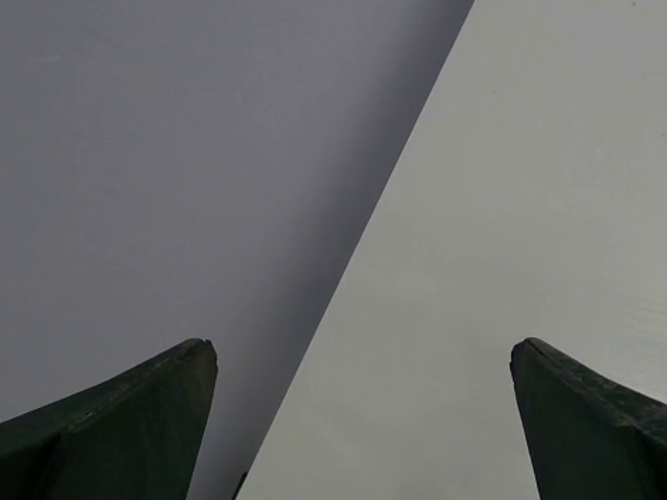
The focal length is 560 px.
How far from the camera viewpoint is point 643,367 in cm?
22.6

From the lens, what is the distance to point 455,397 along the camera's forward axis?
0.271 meters

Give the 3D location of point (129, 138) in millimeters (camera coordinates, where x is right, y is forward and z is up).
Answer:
(-101, 288, 55)

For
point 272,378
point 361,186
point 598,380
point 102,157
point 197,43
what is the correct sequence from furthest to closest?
point 361,186
point 272,378
point 197,43
point 102,157
point 598,380

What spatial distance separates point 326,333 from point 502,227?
4.81 inches

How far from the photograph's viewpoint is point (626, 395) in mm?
95

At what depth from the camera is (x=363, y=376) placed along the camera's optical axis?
0.309m

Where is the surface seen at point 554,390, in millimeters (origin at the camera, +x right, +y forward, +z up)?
(47, 114, -30)

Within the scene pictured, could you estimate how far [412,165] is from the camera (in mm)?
357

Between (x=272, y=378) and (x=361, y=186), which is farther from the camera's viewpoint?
(x=361, y=186)

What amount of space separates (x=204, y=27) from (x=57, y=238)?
132 mm

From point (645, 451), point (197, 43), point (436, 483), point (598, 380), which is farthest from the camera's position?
point (197, 43)

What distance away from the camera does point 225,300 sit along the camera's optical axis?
0.348 meters

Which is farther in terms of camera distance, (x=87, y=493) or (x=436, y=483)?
(x=436, y=483)

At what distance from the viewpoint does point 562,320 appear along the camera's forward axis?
0.842ft

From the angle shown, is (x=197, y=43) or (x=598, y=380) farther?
(x=197, y=43)

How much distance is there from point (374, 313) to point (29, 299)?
175 millimetres

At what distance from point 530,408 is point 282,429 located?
22.0 cm

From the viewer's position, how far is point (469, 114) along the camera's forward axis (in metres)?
0.349

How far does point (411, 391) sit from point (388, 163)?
7.19 inches

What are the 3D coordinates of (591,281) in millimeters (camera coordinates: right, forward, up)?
(124, 257, -15)

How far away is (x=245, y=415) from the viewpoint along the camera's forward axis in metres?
0.359

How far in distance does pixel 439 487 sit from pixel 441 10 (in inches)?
13.31
